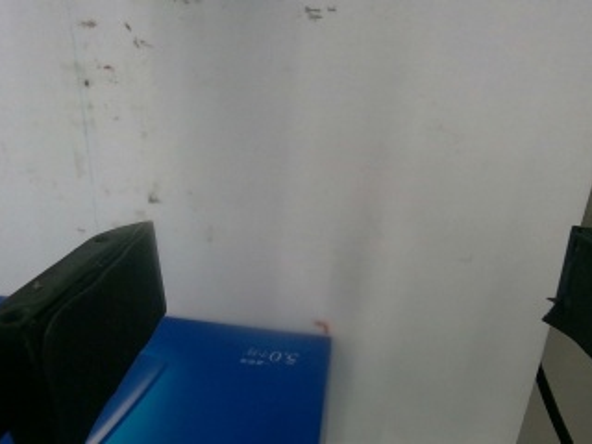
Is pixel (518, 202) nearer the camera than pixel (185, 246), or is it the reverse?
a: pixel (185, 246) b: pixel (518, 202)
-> b
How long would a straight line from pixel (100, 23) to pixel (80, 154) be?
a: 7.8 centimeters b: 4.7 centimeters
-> a
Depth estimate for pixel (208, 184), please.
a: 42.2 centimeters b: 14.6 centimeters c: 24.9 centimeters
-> c
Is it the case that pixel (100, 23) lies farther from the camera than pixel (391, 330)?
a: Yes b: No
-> b
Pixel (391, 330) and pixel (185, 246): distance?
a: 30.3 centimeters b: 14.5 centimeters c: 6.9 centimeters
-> b
